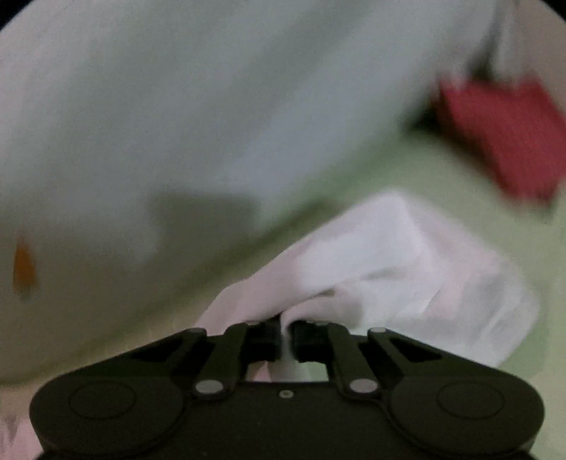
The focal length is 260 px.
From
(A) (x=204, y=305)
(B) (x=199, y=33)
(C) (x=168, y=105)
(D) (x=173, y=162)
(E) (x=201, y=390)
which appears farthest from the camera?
(A) (x=204, y=305)

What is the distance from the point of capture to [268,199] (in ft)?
0.846

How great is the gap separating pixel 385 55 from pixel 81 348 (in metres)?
0.483

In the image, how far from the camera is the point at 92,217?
0.492 ft

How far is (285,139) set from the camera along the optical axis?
0.214m

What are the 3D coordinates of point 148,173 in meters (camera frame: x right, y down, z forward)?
(-0.097, -0.050, 0.158)

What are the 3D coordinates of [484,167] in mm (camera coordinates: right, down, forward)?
(246, -99, 253)

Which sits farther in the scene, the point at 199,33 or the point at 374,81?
the point at 374,81

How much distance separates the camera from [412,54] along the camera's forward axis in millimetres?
200

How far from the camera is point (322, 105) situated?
0.206 m

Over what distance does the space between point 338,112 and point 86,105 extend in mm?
208

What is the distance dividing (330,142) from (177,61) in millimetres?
171

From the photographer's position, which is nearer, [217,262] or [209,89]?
[209,89]

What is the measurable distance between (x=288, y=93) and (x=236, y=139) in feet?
0.176

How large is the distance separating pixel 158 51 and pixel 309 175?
0.637ft

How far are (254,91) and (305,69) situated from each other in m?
0.045

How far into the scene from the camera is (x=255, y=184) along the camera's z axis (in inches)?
9.22

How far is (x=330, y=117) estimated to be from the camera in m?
0.223

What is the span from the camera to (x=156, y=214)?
7.39 inches

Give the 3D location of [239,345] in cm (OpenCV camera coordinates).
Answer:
(-1.5, 3.1, 7.8)

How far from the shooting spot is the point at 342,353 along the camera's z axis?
72 millimetres

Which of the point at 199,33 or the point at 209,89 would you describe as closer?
the point at 199,33

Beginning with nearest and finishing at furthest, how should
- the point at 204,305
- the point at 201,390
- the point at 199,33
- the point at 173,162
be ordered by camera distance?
the point at 201,390
the point at 199,33
the point at 173,162
the point at 204,305
